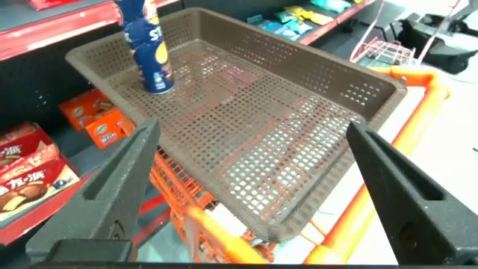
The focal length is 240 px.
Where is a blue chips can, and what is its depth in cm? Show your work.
Location: (138, 21)
Opposite edges: (132, 48), (163, 40)
Span in pixels = sqrt((163 - 132)^2 + (48 - 40)^2) = 32 px
True span ≈ 5.5 cm
Depth = focal length * true span / span in pixels = 240 * 5.5 / 32 = 41.2 cm
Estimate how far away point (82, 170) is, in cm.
67.1
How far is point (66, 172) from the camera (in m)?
0.60
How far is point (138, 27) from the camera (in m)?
0.39
